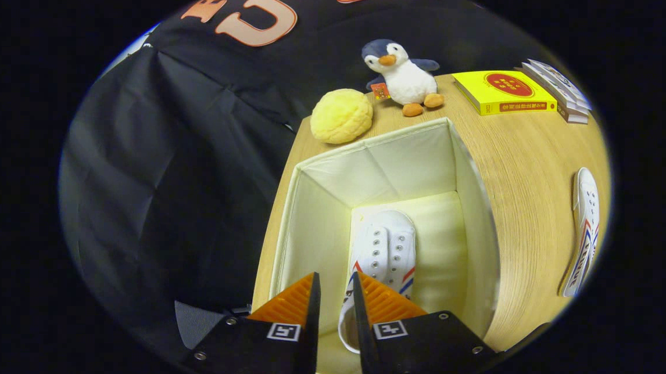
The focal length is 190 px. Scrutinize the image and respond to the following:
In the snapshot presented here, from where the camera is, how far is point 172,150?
0.586 m

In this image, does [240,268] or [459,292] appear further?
[240,268]

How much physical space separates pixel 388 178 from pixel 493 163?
202mm

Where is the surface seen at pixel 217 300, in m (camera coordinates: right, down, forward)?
(-0.551, 0.606, 0.620)

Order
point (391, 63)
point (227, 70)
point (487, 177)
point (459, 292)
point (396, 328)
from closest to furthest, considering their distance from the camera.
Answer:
1. point (396, 328)
2. point (459, 292)
3. point (487, 177)
4. point (391, 63)
5. point (227, 70)

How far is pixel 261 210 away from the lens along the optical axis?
0.929 meters

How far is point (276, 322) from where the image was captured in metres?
0.069

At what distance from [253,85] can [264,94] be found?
79mm

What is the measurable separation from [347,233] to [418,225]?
0.407 ft

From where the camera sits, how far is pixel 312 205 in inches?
10.44

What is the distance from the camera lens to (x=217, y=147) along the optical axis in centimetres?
76.6

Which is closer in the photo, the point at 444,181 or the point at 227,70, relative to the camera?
the point at 444,181

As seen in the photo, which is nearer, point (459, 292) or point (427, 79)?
point (459, 292)

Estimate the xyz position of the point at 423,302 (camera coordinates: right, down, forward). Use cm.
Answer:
(13.4, 19.0, 20.5)

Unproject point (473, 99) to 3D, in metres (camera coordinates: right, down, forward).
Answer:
(0.307, -0.229, 0.289)

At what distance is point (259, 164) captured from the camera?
0.872 m

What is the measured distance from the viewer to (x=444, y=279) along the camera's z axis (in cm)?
20.6

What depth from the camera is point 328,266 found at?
257 millimetres

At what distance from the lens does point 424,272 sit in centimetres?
23.0

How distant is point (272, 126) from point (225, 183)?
39.5 cm

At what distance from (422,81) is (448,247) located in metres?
0.392

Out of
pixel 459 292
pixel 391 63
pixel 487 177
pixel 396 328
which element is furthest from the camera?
pixel 391 63

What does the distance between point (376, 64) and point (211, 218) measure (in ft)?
2.894
